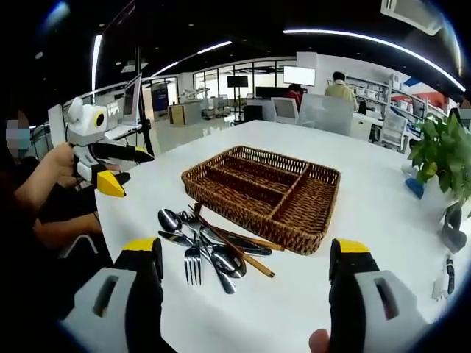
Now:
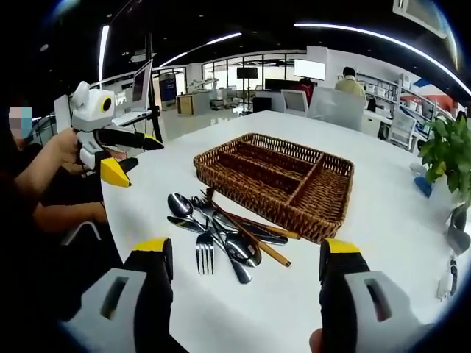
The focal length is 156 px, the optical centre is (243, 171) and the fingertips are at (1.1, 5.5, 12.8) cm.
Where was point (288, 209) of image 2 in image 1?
[271, 223]
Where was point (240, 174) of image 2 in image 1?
[226, 188]
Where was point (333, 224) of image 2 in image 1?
[315, 236]
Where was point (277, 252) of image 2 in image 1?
[261, 264]
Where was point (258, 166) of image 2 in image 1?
[243, 180]
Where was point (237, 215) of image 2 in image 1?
[223, 229]
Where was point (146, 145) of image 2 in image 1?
[137, 157]
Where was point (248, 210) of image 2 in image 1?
[233, 224]
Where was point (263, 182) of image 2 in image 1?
[248, 195]
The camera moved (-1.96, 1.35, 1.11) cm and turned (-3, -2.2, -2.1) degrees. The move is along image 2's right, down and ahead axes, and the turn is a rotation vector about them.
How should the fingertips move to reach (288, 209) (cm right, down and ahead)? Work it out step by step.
In image 1: (271, 223)
Lens distortion: too large to triangulate
Depth by eye: about 23.0 cm
Right of the camera: about 7.0 cm
Down from the camera: about 6.0 cm
Offset = (right, down, depth) - fingertips = (7.0, 6.0, 23.0) - (1.1, 5.5, 12.8) = (5.9, 0.5, 10.2) cm
Between the fingers? no
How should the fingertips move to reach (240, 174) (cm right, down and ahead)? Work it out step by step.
In image 1: (226, 188)
Lens distortion: small
With the camera's turn undone = (226, 188) rotated by (3, 2.2, 2.1) degrees = (232, 179)
Shift in x = 232 - 240 = -8 px, too small to triangulate
Depth by eye: about 39.0 cm
Right of the camera = (x - centre x) * depth / focal length = (240 - 243) * 39.0 / 156 = -0.8 cm
Down from the camera = (y - centre y) * depth / focal length = (174 - 171) * 39.0 / 156 = 0.8 cm
Offset = (right, down, depth) - fingertips = (-0.8, 0.8, 39.0) - (1.1, 5.5, 12.8) = (-1.9, -4.7, 26.2) cm
Between the fingers? no
